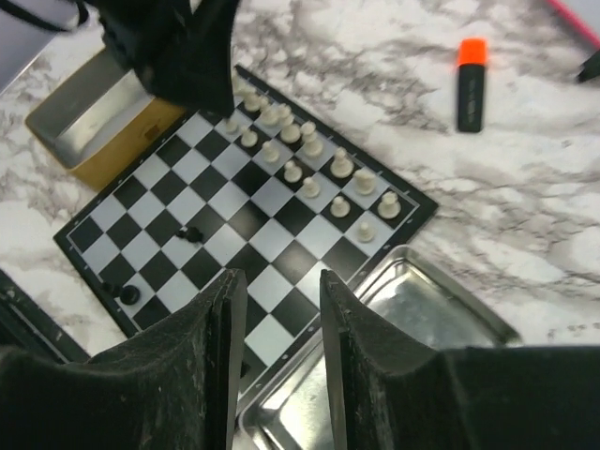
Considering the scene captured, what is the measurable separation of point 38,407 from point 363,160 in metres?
0.373

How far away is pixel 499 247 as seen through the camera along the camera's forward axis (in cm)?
35.5

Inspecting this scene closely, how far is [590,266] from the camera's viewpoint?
0.336 metres

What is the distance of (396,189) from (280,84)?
0.630 feet

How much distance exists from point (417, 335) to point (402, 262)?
6.2 cm

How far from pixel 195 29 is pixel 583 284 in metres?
0.352

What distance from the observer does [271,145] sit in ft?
1.343

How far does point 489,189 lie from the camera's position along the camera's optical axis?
1.232 ft

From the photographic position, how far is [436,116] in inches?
16.26

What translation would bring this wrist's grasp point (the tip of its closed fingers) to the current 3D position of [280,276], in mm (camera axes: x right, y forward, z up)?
(-11, 217, -26)

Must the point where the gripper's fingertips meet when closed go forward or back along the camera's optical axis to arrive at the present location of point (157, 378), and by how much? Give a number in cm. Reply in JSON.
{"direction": "back", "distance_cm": 9.3}

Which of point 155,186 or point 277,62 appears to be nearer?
point 155,186

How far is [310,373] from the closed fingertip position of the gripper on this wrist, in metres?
0.219

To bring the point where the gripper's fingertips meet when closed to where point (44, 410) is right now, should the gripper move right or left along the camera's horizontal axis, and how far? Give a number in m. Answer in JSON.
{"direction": "left", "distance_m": 0.017}

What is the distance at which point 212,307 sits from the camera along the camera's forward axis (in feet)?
0.339

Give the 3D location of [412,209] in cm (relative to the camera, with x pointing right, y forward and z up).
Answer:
(10.0, 36.5, 1.4)

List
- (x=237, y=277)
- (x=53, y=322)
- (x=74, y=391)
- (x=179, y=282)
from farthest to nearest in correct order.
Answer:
(x=53, y=322) → (x=179, y=282) → (x=237, y=277) → (x=74, y=391)

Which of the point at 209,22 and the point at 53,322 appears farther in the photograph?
the point at 53,322

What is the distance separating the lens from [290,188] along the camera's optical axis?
1.295 feet

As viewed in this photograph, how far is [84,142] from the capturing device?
48.8 cm

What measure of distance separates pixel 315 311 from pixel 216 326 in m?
0.262

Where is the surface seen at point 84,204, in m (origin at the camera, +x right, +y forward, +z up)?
(-0.244, 0.457, 0.023)

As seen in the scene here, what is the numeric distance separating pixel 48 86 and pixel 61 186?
0.167 meters

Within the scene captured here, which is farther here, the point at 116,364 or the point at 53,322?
the point at 53,322

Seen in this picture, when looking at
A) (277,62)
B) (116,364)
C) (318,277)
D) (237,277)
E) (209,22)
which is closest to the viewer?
(116,364)

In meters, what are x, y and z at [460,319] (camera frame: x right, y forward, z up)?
(0.133, 0.337, -0.078)

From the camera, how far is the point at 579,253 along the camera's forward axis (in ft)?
1.118
